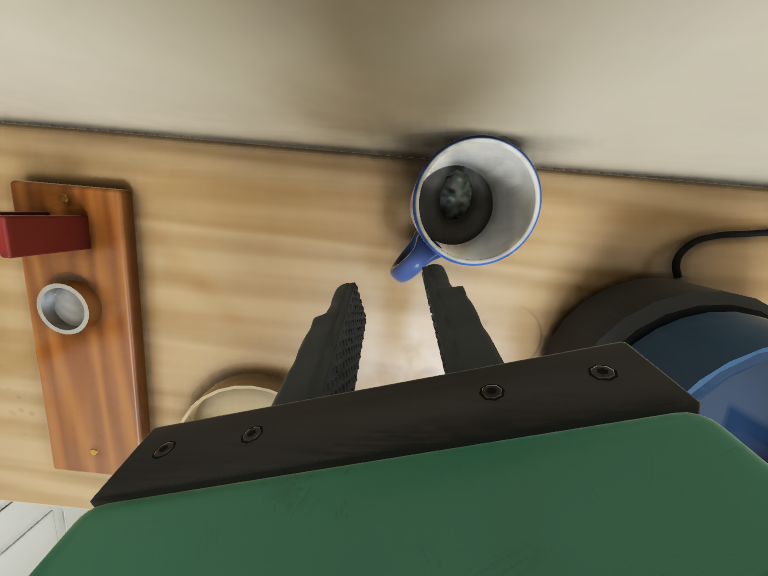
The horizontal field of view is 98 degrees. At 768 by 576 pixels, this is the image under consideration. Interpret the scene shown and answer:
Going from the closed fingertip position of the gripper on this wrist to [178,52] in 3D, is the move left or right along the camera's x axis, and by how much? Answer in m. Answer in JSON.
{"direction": "left", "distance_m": 0.082}

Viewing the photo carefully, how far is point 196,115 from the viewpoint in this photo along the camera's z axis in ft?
0.729

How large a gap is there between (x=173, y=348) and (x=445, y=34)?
0.365 meters

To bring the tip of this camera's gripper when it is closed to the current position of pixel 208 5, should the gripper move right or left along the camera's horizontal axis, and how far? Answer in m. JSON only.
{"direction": "left", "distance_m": 0.054}

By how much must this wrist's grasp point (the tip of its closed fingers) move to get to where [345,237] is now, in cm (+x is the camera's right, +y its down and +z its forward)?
(-4.1, -5.0, 12.7)

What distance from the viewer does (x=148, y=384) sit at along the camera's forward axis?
35.3 cm

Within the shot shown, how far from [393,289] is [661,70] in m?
0.239

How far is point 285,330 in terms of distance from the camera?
33.5 cm

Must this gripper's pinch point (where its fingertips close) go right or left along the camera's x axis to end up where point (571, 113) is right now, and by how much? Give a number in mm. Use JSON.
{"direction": "right", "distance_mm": 81}

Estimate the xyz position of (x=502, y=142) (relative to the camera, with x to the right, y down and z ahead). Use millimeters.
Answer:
(71, -87, 201)

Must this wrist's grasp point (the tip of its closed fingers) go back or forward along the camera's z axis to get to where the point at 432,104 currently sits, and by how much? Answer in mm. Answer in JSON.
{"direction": "back", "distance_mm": 27}

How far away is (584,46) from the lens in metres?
0.097

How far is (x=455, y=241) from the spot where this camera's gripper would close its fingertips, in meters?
0.139

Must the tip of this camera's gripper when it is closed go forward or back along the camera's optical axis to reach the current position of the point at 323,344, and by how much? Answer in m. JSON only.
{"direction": "back", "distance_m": 0.063}

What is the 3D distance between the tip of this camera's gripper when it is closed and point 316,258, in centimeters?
15.2

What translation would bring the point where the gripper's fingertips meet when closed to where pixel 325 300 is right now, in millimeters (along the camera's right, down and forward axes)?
(-62, 9, 141)

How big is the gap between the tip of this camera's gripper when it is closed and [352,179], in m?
0.156

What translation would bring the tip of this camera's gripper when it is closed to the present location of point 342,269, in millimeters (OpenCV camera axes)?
(-44, -21, 133)

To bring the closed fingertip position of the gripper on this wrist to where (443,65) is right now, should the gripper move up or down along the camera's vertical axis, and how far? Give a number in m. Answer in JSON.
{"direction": "up", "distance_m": 0.081}
